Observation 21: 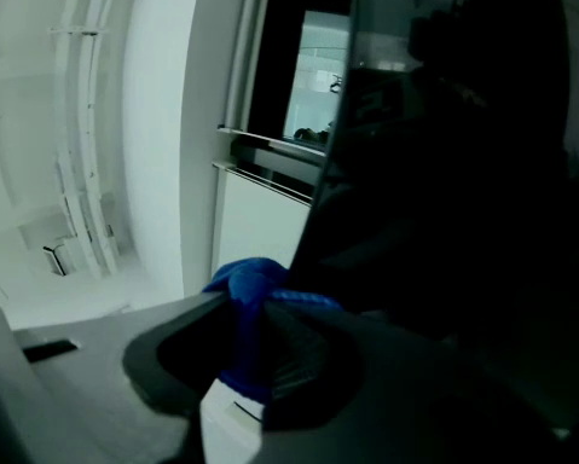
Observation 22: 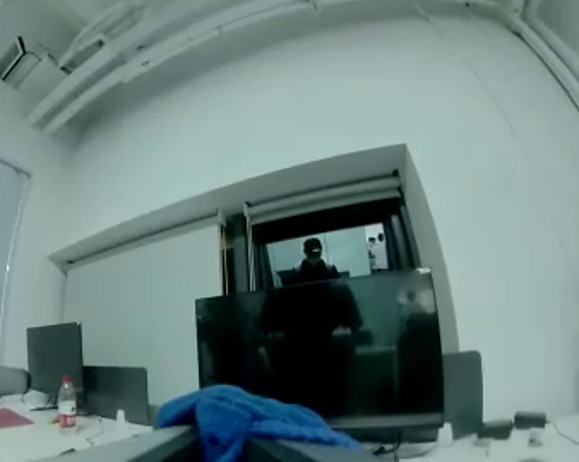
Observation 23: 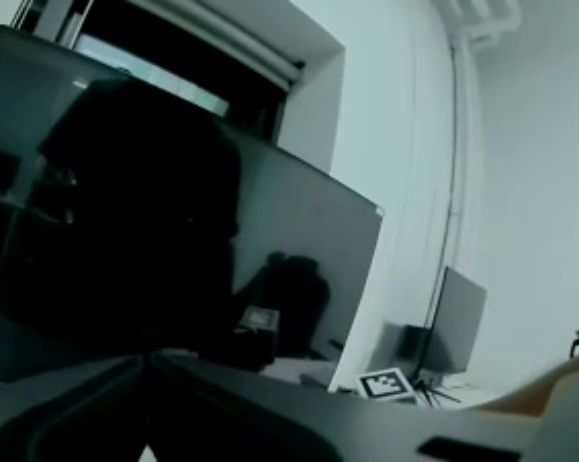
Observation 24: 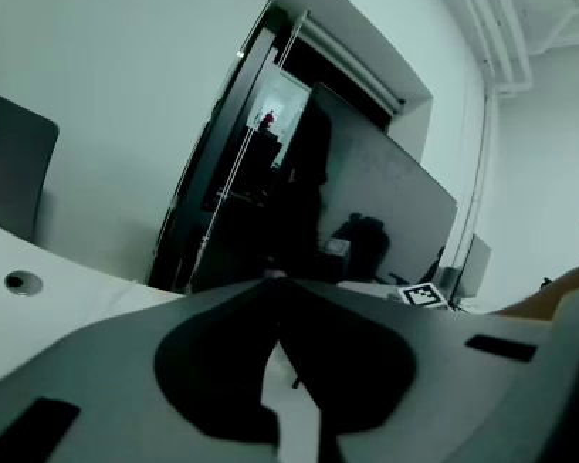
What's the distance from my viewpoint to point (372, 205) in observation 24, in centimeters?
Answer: About 37.9 centimeters from the camera.
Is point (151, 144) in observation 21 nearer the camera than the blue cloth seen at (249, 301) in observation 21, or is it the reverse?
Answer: I'd say the blue cloth seen at (249, 301) in observation 21.
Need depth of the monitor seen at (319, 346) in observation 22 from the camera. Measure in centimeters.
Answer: That's 57.8 centimeters.
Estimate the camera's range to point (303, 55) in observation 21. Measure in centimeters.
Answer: Close to 48.4 centimeters.
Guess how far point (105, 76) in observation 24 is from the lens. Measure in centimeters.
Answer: 34.8 centimeters, roughly.
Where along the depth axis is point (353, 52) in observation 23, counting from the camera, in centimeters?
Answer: Roughly 98.7 centimeters from the viewpoint.
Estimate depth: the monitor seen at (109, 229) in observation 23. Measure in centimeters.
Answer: Roughly 26.2 centimeters.
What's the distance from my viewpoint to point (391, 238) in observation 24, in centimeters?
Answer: Roughly 43.9 centimeters from the viewpoint.
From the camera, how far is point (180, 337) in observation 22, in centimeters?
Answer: 105.4 centimeters or so.
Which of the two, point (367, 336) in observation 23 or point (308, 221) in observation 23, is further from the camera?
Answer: Point (367, 336) in observation 23 is further away.
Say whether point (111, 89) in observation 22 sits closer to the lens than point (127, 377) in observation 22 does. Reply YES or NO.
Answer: NO
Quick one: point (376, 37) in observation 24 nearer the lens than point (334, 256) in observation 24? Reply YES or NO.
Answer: NO
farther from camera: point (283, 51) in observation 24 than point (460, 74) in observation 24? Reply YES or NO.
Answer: NO
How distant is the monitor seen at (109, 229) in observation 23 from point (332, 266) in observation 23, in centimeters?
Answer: Straight line: 34.3 centimeters.
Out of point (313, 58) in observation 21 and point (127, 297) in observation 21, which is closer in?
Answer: The nearer one is point (313, 58) in observation 21.
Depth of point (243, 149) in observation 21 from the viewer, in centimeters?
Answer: Roughly 65.6 centimeters from the viewpoint.
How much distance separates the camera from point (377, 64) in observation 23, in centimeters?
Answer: I'd estimate 111.2 centimeters.
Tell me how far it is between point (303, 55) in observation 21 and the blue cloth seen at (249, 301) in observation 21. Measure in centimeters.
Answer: Around 77.3 centimeters, point to point.
